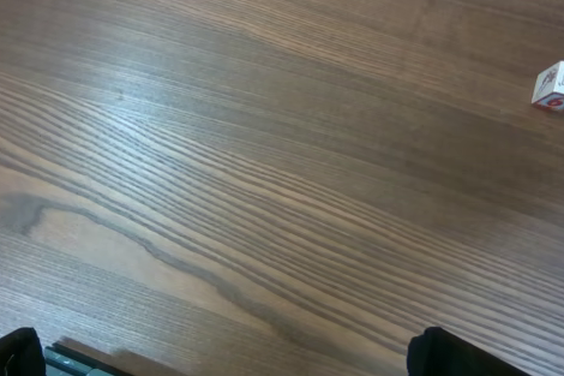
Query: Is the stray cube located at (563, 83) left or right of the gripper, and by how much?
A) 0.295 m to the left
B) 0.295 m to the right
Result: B
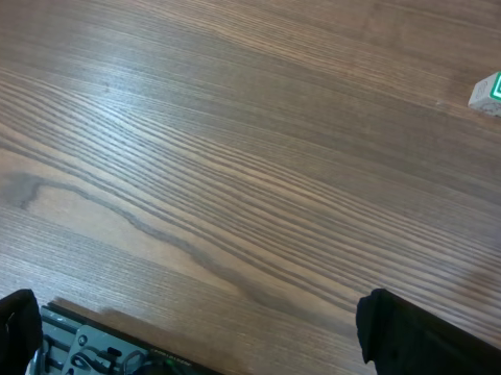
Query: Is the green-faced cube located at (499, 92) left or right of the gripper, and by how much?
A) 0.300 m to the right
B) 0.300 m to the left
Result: A
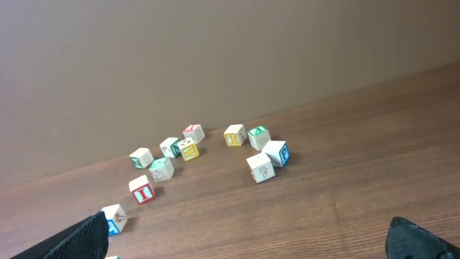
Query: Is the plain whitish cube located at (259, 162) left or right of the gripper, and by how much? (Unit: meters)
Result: 0.016 m to the right
